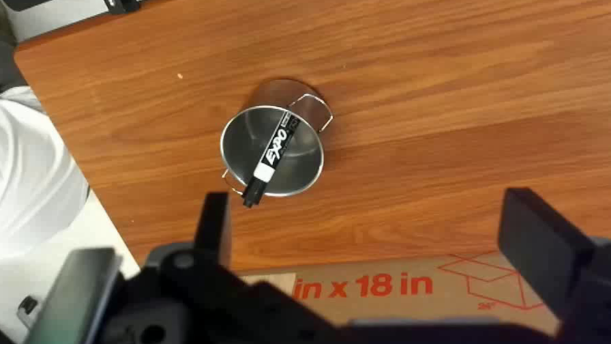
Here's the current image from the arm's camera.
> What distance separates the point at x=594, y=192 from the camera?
481 mm
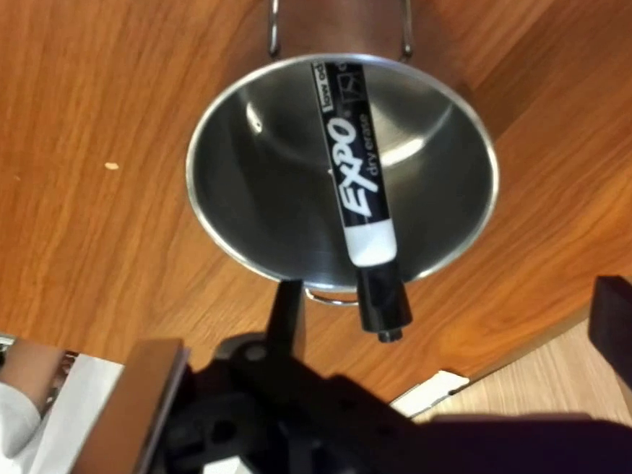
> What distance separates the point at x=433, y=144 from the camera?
218 mm
